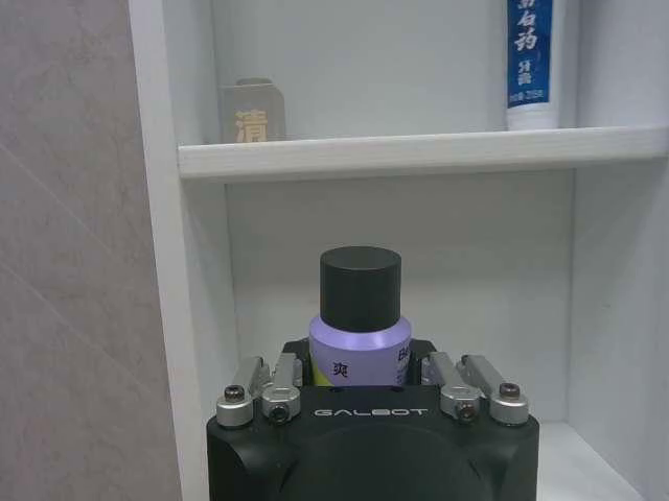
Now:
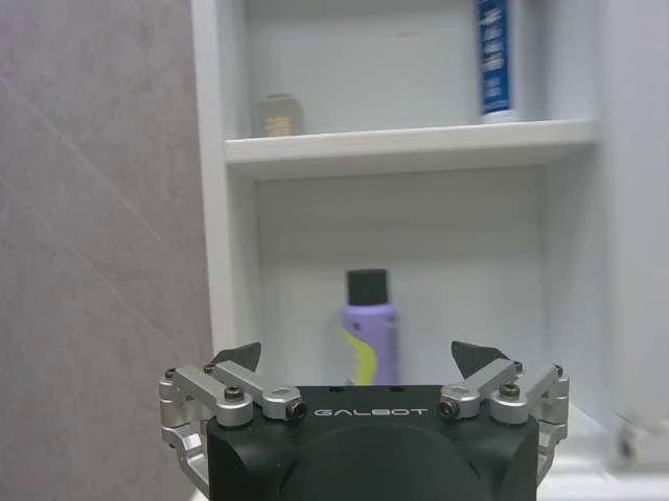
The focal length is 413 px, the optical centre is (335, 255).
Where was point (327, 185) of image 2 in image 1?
[314, 189]
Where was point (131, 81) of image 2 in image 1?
[61, 51]
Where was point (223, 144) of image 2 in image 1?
[174, 151]
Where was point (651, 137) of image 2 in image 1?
out of view
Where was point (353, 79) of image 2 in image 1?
[347, 55]
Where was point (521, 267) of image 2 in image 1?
[541, 288]
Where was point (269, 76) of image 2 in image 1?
[239, 49]
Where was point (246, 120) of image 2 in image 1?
[210, 111]
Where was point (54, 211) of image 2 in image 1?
out of view
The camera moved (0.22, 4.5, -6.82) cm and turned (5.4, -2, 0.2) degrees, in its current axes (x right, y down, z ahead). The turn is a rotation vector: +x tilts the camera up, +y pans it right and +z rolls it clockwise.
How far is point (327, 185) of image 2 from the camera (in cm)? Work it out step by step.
Match in image 1: (314, 189)
Lens distortion: small
Corrected for the turn = (314, 189) rotated by (-5.4, 2, -0.2) degrees = (328, 229)
Disparity in y = 229 - 185 = 44 px
Pixels from centre = 229 - 255 = -26 px
Depth = (focal length * move down - pixels from centre * move ahead) / disparity = (413 * 4.5 - (-26) * (-6.82)) / 44 = (1858.5 - 177.32) / 44 = 1681.18 / 44 = 38.2 cm
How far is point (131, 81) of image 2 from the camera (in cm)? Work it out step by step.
Match in image 1: (61, 51)
Lens distortion: small
Corrected for the turn = (61, 51) rotated by (-5.4, 2, -0.2) degrees = (91, 102)
Disparity in x = 91 - 131 = -40 px
Pixels from centre = 91 - 335 = -244 px
Depth = (focal length * move right - pixels from centre * move ahead) / disparity = (413 * 0.22 - (-244) * (-6.82)) / (-40) = (90.86 - 1664.08) / (-40) = -1573.22 / (-40) = 39.3 cm
